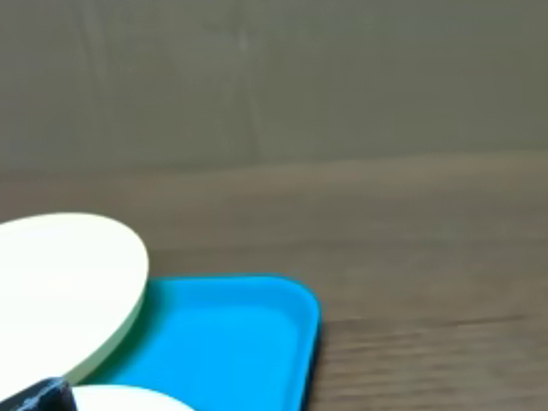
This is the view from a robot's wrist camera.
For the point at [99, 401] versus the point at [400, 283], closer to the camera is the point at [99, 401].
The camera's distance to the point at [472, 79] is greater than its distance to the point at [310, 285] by 5 in.
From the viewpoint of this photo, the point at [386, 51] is 23 in away.
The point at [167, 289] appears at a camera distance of 18 in.
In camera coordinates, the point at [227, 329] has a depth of 16 in.
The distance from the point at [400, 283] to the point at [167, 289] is 6 in.
